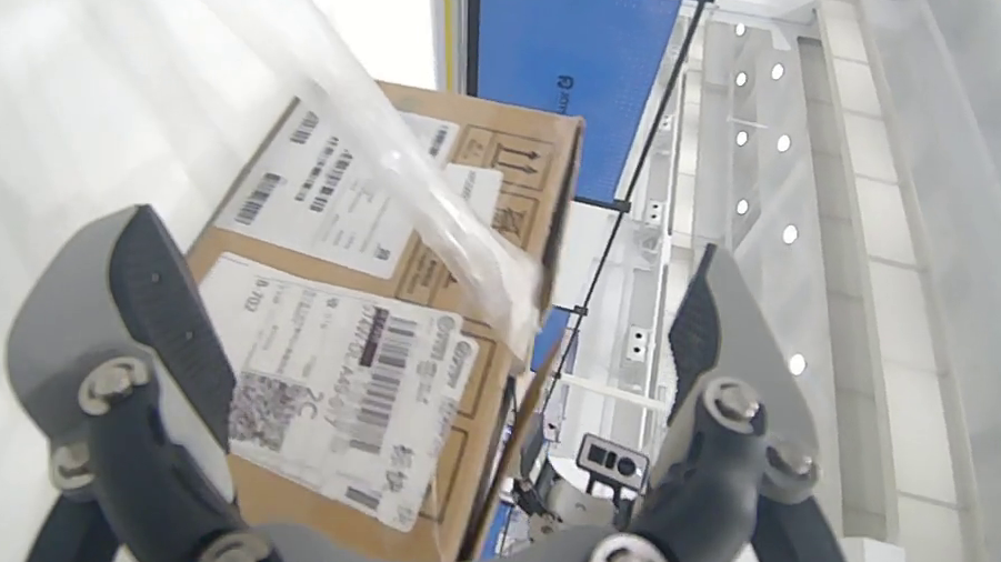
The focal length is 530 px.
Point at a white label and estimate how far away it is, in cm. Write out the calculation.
Pixel: (352, 385)
Edge pixels: (284, 476), (348, 291)
Size in pixels = √((348 - 284)² + (476 - 291)²) = 196 px
True size ≈ 7.3 cm
Distance = focal length × true size / size in pixels = 530 × 7.3 / 196 = 19.7 cm
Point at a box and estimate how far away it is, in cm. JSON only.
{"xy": [510, 158], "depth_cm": 27.3}
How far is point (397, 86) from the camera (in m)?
0.307
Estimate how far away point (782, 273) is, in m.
5.756
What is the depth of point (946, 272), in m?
4.263
